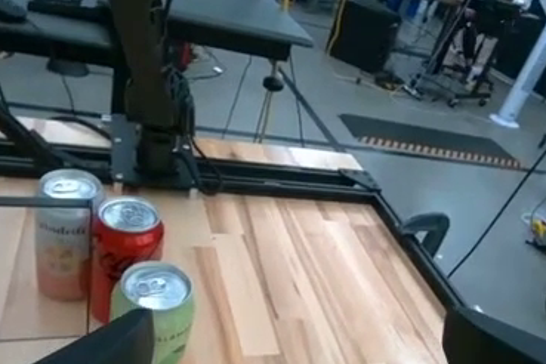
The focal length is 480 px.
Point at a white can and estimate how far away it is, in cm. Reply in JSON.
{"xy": [64, 224], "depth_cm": 43.3}
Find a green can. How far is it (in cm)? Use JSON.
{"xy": [153, 289], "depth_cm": 36.5}
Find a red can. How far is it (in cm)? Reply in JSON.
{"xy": [126, 227], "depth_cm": 41.8}
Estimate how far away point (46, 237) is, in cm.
44.2
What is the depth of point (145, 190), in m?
0.684
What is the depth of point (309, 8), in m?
5.918
